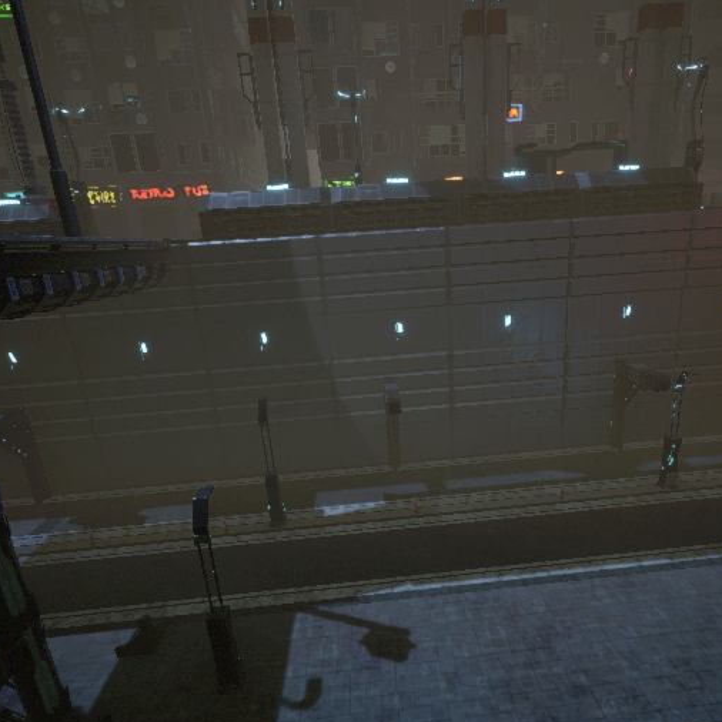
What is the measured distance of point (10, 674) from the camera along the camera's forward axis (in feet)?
36.0

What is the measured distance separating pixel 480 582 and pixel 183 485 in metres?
16.1

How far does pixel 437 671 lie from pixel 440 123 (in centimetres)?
3049

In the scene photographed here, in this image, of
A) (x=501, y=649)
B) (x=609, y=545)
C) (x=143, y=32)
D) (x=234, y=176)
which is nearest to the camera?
(x=501, y=649)

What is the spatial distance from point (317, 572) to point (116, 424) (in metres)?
13.4

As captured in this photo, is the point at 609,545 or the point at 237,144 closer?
the point at 609,545

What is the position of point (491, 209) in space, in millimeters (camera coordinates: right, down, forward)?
(6290, -7201, 21503)

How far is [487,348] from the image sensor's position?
74.7 ft

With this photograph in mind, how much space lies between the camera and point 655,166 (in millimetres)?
24483

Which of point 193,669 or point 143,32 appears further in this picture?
point 143,32

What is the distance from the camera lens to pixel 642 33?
23073mm

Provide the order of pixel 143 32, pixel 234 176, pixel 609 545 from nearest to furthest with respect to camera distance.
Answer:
pixel 609 545, pixel 143 32, pixel 234 176

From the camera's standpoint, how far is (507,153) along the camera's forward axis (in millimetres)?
30780

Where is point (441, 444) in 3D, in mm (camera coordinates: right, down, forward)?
(4422, 4509, 24132)

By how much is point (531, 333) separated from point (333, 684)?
1736 centimetres

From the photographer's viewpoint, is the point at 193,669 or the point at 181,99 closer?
the point at 193,669

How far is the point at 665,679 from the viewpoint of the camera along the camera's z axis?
11.1 m

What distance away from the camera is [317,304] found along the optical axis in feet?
72.6

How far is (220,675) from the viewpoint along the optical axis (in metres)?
12.2

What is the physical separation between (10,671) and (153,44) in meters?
32.7

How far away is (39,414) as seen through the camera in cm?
2350

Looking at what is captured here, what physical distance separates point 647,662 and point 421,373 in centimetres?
1446

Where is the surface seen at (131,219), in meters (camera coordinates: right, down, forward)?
(-15.10, -9.42, 32.17)
